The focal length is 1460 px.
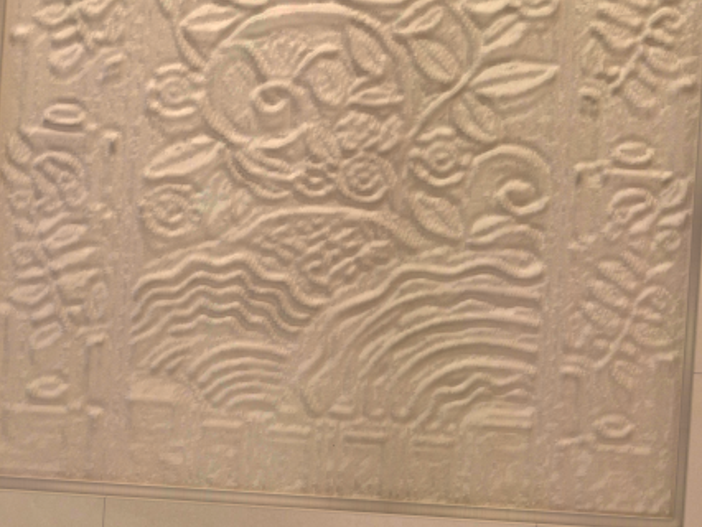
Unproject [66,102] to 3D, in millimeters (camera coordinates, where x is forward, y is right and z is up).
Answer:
(2232, -423, 242)

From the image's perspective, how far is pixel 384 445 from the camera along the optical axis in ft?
7.26

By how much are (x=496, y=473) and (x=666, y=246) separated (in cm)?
42

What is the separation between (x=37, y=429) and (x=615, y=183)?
0.94m

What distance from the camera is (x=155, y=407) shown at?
2242mm

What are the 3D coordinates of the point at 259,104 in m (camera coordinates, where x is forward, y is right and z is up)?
(2.20, -0.14, 0.24)

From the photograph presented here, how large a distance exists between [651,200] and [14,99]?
0.97m

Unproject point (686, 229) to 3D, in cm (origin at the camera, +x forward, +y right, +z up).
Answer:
(215, 50, 5)

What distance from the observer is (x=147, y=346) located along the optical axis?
2.24 m

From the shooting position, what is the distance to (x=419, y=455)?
2.21 m

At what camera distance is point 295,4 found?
2189 mm

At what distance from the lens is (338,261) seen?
2.21 metres

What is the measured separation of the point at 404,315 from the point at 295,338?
0.17 meters

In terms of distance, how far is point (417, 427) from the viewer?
221cm

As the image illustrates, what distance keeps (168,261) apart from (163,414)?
23cm

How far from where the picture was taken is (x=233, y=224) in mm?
2217

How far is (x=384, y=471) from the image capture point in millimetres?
2214

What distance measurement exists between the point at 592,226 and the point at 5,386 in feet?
2.98
